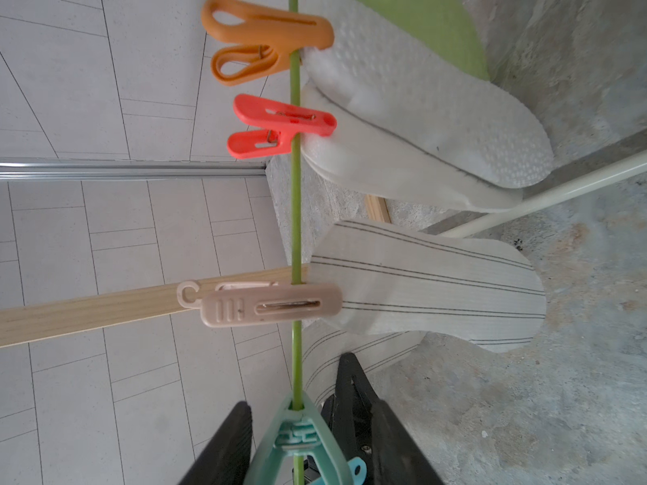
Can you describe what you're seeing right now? I see insoles and colorful clips along a green line, with a concrete surface and pale tiles behind them and my black gripper at the edge of the view.
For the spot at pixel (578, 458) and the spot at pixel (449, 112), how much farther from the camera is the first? 4.0 inches.
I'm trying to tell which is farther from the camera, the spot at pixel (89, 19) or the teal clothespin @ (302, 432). The spot at pixel (89, 19).
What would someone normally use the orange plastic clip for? It is normally used to hold laundry or other items on a line while they dry.
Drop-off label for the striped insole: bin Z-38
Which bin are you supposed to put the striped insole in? Bin Z-38
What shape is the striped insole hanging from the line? It is a long, flat shape with a rounded end, like the outline of a shoe sole.
